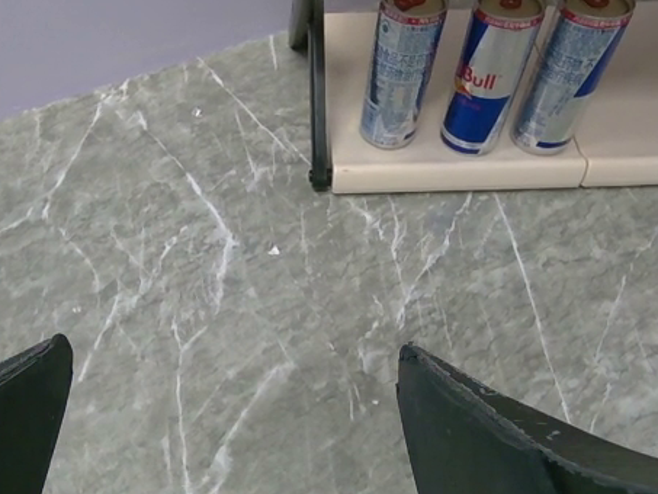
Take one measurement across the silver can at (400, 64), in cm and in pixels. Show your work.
Real size ≈ 4.9 cm
Edge pixels: (372, 59), (430, 70)
Size in pixels = sqrt((430 - 372)^2 + (70 - 59)^2) = 59 px
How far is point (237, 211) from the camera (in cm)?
53.1
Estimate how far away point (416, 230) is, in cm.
51.0
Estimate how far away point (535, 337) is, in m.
0.450
